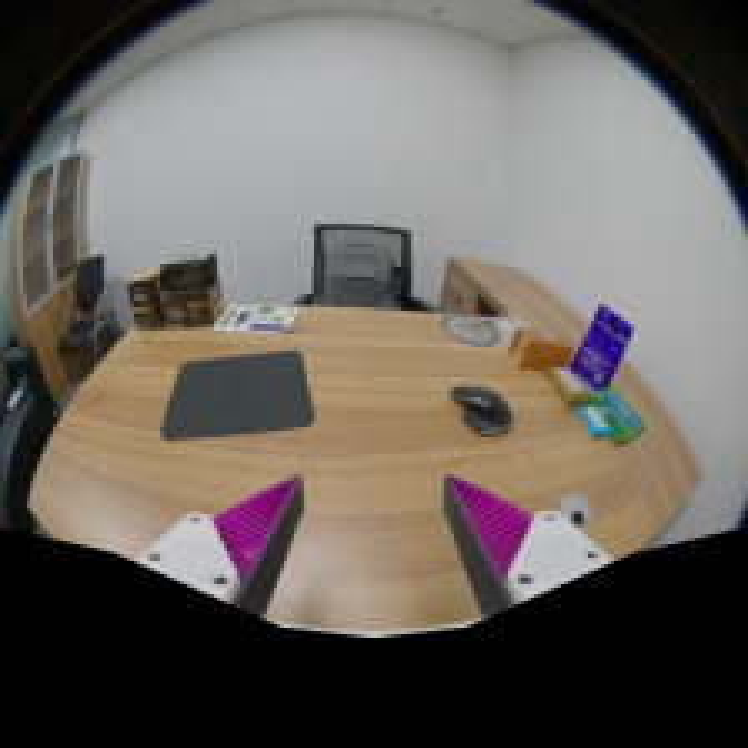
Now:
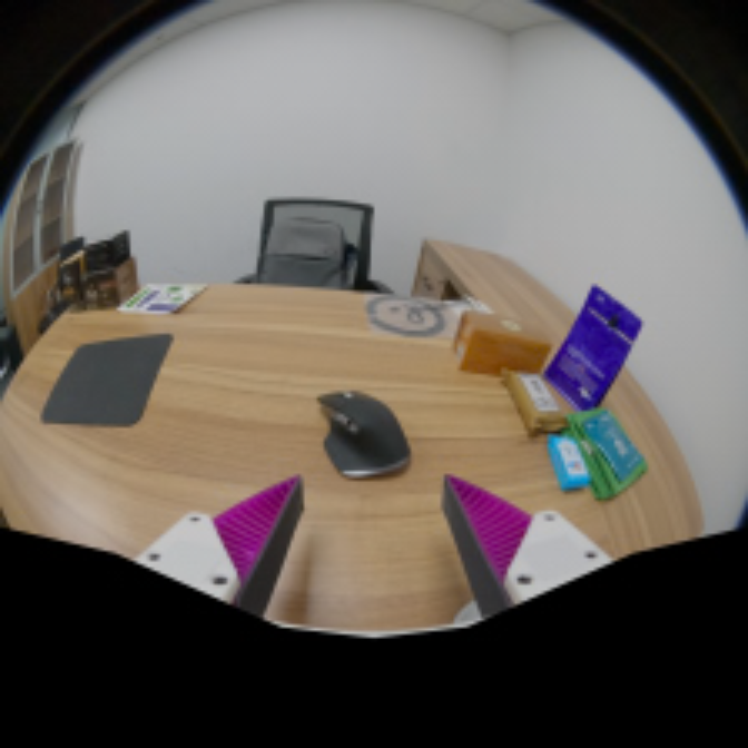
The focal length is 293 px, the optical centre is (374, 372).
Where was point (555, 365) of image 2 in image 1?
[577, 361]
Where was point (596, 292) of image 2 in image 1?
[601, 308]
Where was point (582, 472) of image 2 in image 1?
[603, 426]
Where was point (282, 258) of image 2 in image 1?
[340, 281]
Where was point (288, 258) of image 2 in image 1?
[346, 281]
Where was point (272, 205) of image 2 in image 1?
[319, 229]
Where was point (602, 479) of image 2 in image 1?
[616, 430]
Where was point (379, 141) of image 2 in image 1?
[400, 165]
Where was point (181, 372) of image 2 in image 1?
[333, 381]
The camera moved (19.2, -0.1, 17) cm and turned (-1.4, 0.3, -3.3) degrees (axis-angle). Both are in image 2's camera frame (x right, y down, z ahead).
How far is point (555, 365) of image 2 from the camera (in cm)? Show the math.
In image 1: (577, 361)
Lens distortion: too large to triangulate
Depth ≈ 45.6 cm
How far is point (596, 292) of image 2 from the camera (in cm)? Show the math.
In image 1: (601, 308)
Lens distortion: too large to triangulate
Depth ≈ 36.5 cm
